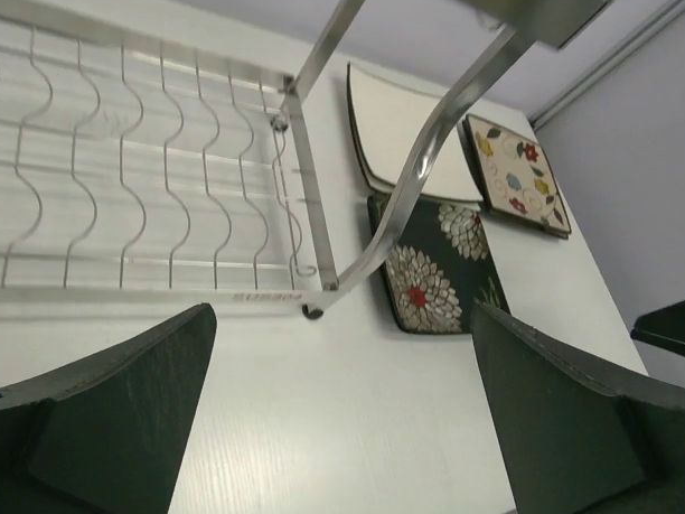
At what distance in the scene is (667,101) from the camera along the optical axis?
800mm

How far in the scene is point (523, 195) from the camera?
30.43 inches

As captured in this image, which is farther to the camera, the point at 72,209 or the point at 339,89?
the point at 339,89

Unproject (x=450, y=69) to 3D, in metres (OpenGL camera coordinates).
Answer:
(0.204, 0.353, -0.828)

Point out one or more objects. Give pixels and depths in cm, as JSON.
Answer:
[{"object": "rack", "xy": [153, 187], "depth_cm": 44.8}]

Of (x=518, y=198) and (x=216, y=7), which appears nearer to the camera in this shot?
(x=216, y=7)

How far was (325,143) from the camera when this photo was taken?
605 mm

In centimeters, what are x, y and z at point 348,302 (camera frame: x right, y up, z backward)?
(0.7, -5.3, -50.9)

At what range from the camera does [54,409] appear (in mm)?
69

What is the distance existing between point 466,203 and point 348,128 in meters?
0.210

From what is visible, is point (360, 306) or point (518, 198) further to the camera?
point (518, 198)

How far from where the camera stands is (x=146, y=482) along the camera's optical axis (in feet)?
0.325

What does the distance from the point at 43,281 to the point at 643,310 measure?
0.940 metres

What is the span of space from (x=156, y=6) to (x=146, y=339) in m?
0.605

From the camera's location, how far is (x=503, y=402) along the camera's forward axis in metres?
0.119

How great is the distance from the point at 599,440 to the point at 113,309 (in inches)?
15.55

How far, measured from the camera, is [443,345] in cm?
55.2

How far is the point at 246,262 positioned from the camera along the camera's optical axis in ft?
1.529
